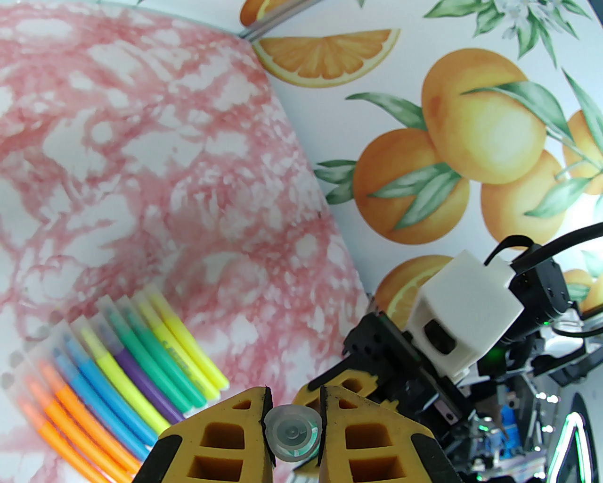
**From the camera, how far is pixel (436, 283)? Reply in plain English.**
Measured from the camera, pixel (436, 283) is 117 millimeters away.

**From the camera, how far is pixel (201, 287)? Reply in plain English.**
Measured from the camera, pixel (201, 287) is 334 millimeters away.

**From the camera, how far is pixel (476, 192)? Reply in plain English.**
Measured from the camera, pixel (476, 192) is 612 millimeters away.

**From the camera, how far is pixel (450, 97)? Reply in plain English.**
Measured from the camera, pixel (450, 97) is 562 millimeters away.

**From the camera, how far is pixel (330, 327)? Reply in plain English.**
Measured from the camera, pixel (330, 327) is 549 millimeters away.

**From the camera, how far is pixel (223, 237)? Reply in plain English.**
Measured from the camera, pixel (223, 237) is 389 millimeters away.

